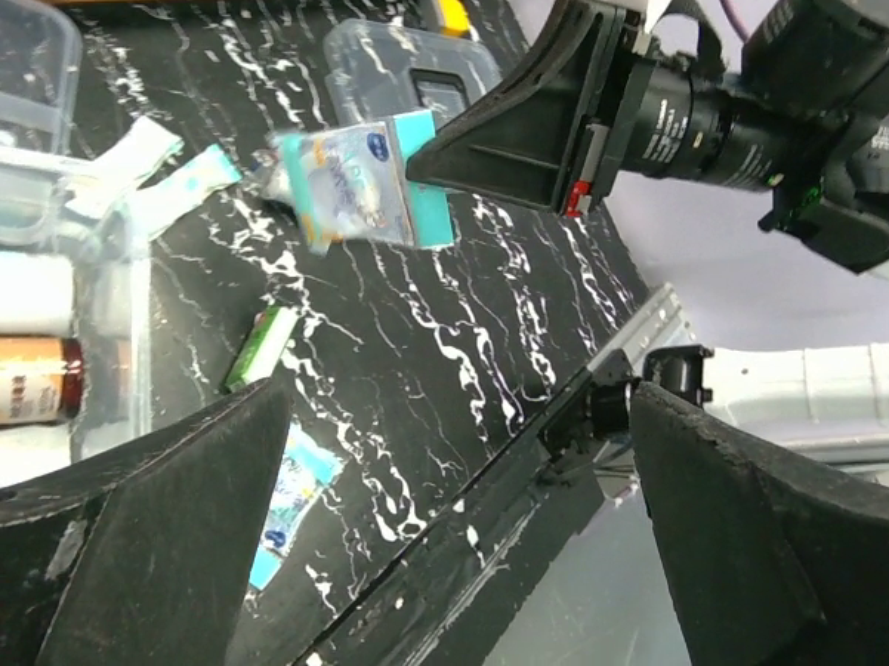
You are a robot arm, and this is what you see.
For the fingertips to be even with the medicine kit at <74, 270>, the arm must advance 13.9 centimeters.
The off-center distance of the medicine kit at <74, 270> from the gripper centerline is 21.3 centimeters to the left.
